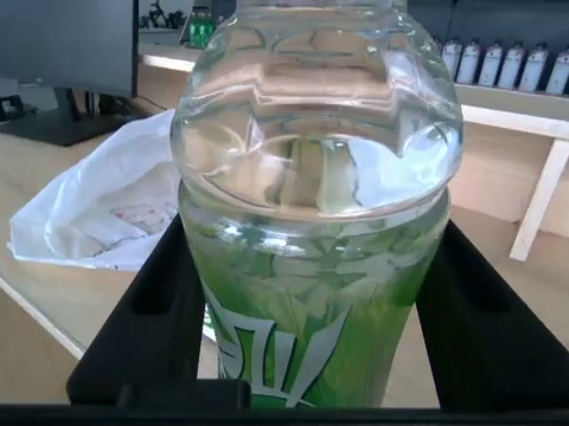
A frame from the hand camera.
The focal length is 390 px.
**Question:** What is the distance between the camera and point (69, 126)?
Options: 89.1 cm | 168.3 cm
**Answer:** 89.1 cm

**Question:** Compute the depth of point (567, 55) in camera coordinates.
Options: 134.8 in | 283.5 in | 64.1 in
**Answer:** 64.1 in

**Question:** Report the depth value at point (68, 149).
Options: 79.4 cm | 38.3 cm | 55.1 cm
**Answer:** 79.4 cm

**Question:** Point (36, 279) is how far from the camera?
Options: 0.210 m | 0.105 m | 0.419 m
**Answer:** 0.419 m

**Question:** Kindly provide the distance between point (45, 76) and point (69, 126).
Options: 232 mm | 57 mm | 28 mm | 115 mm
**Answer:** 115 mm

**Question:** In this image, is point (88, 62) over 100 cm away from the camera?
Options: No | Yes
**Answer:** No

